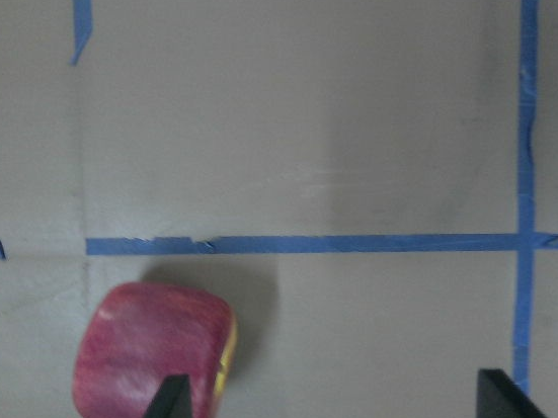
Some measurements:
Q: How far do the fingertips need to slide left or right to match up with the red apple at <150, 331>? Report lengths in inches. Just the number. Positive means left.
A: 3.2
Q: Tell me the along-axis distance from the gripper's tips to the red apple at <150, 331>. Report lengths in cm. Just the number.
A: 6.3
